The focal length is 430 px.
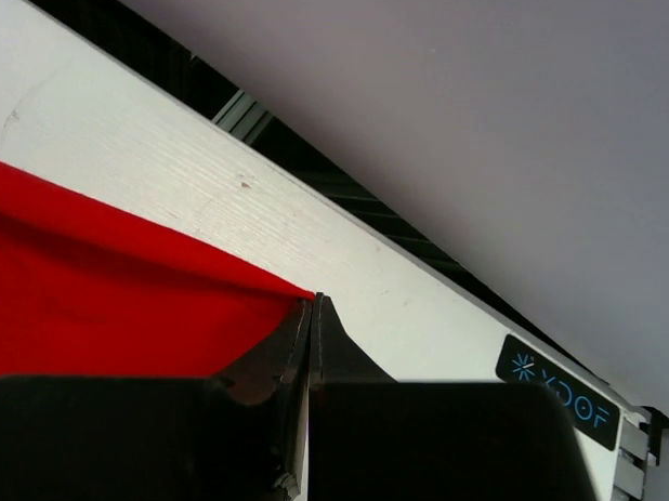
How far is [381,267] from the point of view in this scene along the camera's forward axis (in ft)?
0.936

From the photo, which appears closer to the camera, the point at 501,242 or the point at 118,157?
the point at 118,157

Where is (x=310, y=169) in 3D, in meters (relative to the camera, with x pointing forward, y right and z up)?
(0.315, -0.018, 0.060)

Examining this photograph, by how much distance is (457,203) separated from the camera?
10.79 inches

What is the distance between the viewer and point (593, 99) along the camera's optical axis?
0.178 meters

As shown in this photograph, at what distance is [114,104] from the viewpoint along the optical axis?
26.1 centimetres

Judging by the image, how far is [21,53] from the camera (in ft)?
0.828

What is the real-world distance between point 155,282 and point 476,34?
0.184 meters

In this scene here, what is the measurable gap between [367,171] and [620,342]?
213 millimetres

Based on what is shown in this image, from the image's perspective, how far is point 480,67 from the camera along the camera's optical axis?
0.635 ft

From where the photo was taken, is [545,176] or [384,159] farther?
[384,159]

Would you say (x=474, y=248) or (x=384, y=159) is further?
(x=474, y=248)

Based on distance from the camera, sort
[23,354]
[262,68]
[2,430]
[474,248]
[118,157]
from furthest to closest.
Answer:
[474,248]
[262,68]
[118,157]
[23,354]
[2,430]

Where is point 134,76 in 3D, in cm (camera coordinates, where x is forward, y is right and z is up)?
(27.4, -13.0, 11.3)

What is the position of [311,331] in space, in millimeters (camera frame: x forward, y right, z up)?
(108, -6, -21)

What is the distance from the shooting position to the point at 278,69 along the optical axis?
26.5 cm

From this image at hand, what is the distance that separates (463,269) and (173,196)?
21.9 centimetres

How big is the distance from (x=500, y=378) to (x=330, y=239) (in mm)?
152

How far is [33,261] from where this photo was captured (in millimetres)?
207

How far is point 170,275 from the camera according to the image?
202 mm

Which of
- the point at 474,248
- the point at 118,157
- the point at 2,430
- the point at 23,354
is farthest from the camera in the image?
the point at 474,248

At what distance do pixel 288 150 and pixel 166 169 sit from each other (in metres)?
0.090
